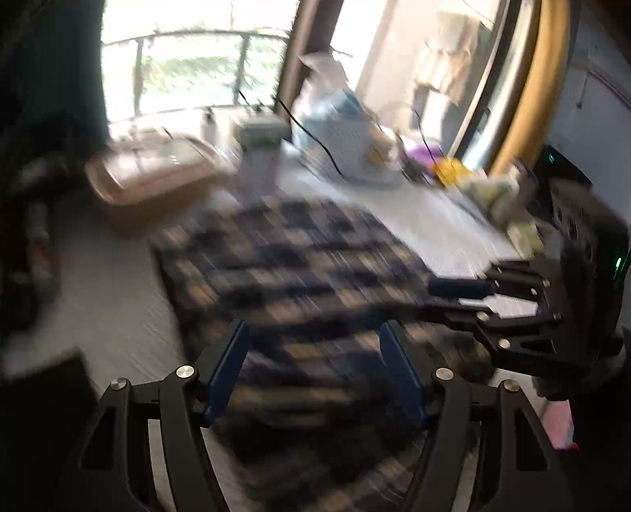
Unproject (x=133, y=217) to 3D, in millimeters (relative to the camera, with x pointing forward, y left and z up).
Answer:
(197, 184, 40)

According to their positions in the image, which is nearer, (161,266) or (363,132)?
(161,266)

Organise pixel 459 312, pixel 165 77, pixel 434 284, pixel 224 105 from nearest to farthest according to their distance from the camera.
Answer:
1. pixel 459 312
2. pixel 434 284
3. pixel 165 77
4. pixel 224 105

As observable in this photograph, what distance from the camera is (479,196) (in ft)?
1.432

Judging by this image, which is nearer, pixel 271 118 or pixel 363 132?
pixel 271 118

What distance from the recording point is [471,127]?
787 mm

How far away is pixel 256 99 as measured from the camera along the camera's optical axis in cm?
164.7

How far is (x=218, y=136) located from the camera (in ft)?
1.039

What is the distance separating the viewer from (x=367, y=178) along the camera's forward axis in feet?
1.472

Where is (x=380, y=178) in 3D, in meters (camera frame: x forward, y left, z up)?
(0.459, -0.129, 0.153)

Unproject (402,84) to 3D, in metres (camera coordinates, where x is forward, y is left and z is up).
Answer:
(1.667, -0.757, 1.506)

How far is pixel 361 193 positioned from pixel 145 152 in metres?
0.333

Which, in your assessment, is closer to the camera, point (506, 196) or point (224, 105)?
point (506, 196)

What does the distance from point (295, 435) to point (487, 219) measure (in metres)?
0.563

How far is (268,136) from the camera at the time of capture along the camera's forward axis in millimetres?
271

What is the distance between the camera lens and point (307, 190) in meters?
0.369

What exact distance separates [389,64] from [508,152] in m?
1.640

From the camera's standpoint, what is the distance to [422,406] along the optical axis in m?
0.061

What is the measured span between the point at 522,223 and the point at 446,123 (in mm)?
1383

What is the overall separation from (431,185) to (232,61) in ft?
5.624

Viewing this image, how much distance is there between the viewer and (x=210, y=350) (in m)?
0.086

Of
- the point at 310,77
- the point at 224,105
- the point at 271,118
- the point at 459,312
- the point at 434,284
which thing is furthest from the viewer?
the point at 224,105

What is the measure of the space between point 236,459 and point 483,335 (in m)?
0.173
